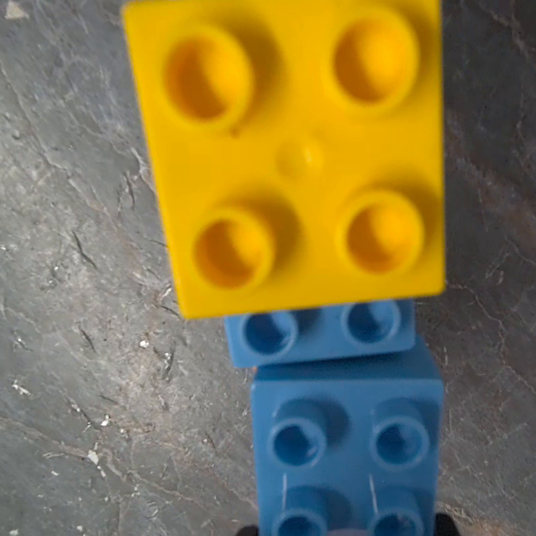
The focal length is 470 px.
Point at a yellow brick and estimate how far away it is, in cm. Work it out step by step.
Location: (286, 78)
Edge pixels: (151, 159), (441, 130)
Apparent size = √((441 - 151)² + (159 - 130)²) = 291 px
True size ≈ 3.2 cm
Distance from the camera = focal length × true size / apparent size = 470 × 3.2 / 291 = 5.2 cm
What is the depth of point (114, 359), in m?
0.161
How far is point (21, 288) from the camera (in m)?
0.153
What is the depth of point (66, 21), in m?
0.132
